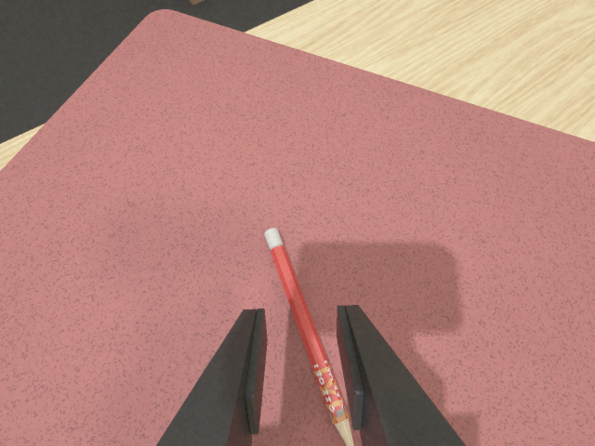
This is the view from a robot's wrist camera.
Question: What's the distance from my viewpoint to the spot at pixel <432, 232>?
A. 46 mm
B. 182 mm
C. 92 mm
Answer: B

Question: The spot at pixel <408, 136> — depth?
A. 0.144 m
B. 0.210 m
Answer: B

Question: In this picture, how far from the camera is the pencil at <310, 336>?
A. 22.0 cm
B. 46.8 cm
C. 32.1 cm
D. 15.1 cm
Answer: D

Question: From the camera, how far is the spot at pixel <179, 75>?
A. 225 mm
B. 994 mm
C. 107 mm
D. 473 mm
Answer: A

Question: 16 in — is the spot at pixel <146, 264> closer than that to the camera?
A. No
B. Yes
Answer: B

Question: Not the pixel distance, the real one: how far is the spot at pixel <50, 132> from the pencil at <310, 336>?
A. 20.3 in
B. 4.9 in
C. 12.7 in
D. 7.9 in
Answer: D

